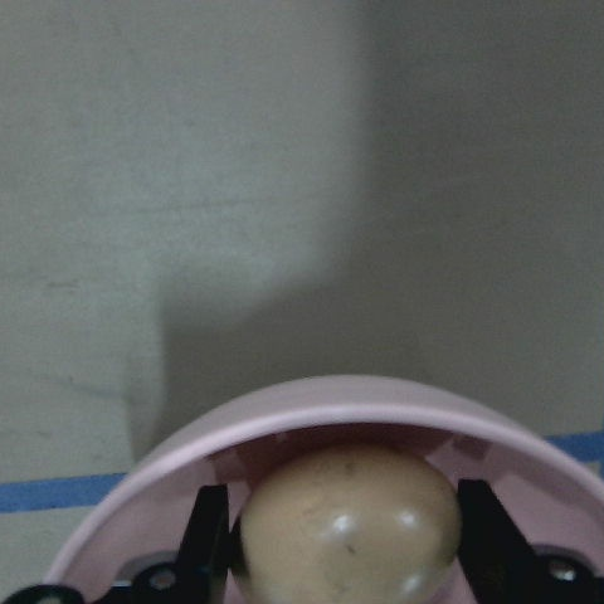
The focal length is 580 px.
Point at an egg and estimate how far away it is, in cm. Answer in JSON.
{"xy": [351, 522], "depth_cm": 12.2}
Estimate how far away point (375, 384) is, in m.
0.13
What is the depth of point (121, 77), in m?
0.14
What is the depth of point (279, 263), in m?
0.15
